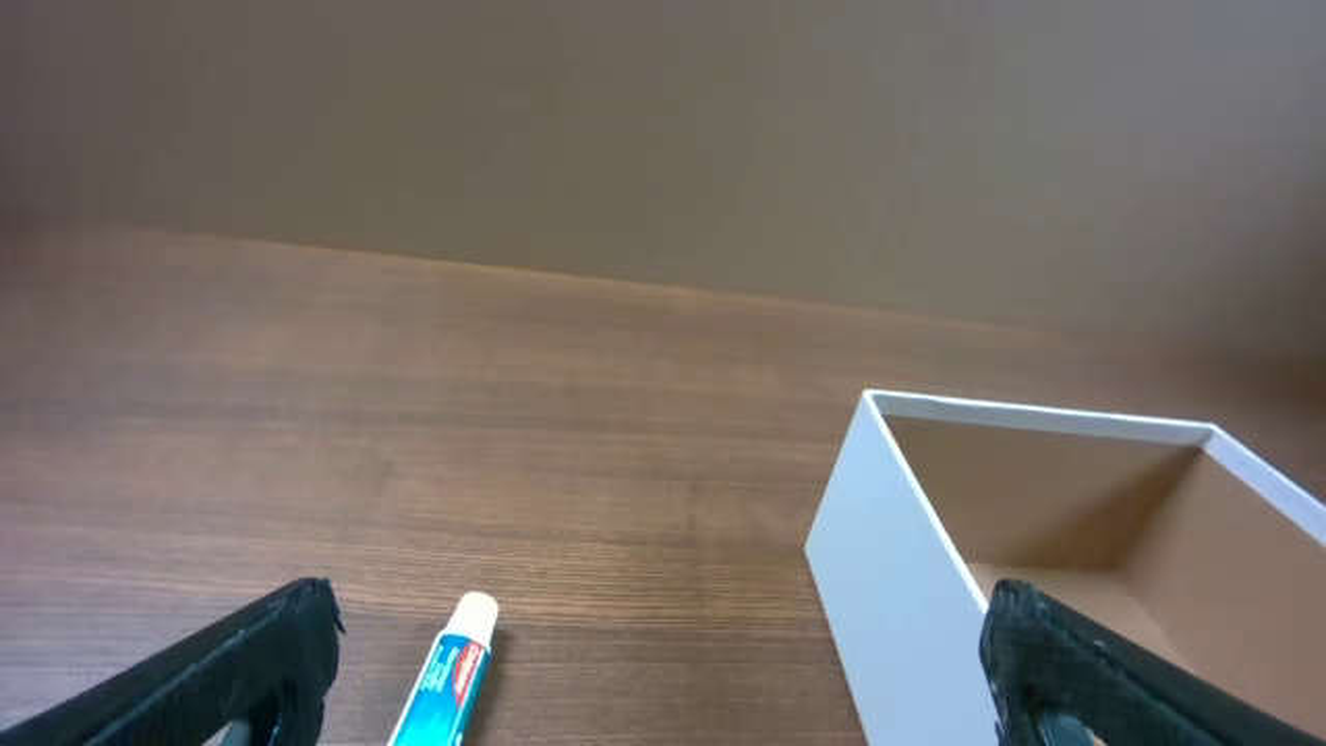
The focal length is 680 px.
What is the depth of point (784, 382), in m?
0.505
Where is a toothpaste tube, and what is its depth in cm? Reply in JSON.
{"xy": [425, 718], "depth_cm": 22.8}
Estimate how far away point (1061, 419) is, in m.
0.315
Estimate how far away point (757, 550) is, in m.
0.349
